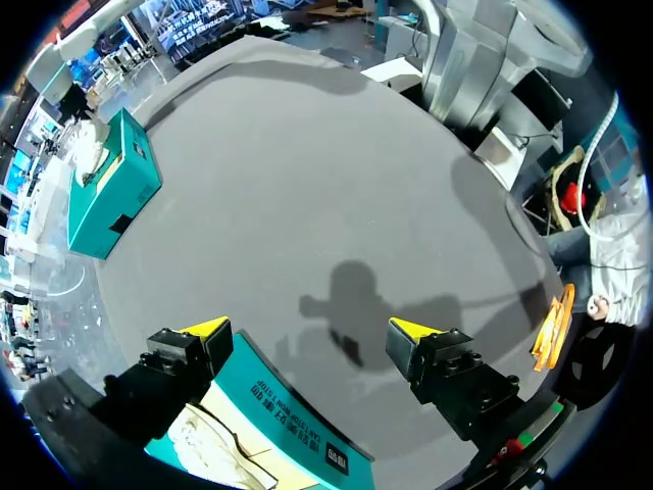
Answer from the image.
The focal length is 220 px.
- For this image, determine the depth of the surface at [478, 181]. I need it in cm. Return JSON.
- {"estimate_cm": 36.4}
- Give the depth of the surface at [198, 138] relative to the camera. I need it in cm. Return JSON.
- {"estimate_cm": 43.9}
- How far does the surface at [488, 192] sit from the surface at [300, 174], in cm? Return JSON.
- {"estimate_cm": 40.6}
- When you look at this photo, can you tell me which of the two, the surface at [200, 160] or the surface at [450, 275], is positioned farther away from the camera that took it? Return JSON.
- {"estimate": "surface at [200, 160]"}
- how far away is the surface at [300, 174] from the camera in this shot
I need it in cm. Return JSON.
- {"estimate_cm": 38.9}
- Need depth of the surface at [488, 192] from the camera. I need it in cm. Return JSON.
- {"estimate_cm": 35.7}
